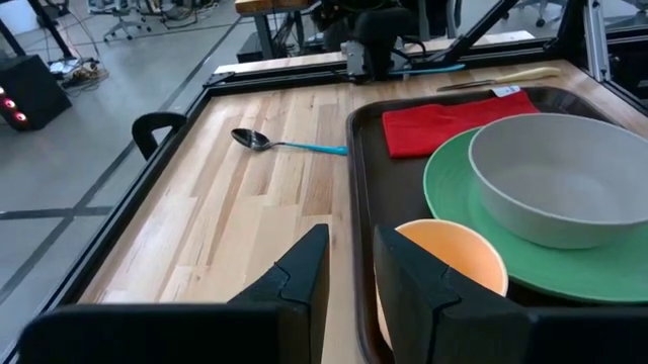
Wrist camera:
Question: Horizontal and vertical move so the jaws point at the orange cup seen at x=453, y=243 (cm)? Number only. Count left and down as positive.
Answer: [-8.8, +7.5]

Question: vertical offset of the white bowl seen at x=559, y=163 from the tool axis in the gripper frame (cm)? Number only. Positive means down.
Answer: +5.0

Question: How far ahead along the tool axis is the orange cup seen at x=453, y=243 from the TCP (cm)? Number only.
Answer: 12.9

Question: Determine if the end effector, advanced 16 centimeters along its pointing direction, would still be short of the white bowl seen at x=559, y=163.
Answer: yes

